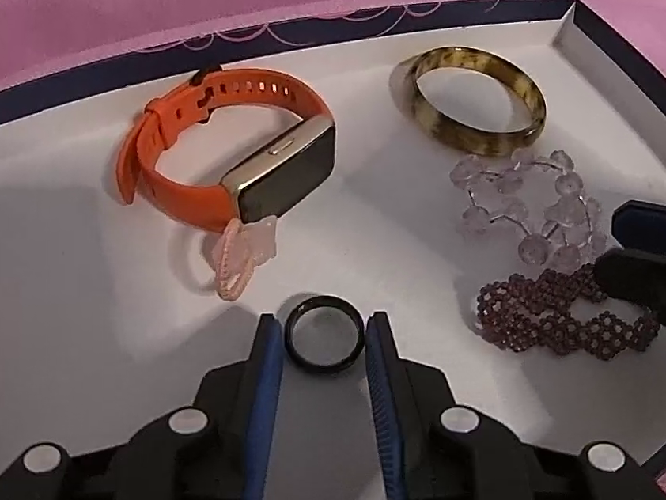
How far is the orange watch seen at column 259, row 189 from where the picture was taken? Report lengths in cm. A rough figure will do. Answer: 14
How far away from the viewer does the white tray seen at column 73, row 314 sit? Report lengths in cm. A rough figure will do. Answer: 13
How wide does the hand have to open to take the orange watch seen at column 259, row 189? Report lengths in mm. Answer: 66
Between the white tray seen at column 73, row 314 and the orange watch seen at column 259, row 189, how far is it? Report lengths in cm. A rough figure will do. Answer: 7
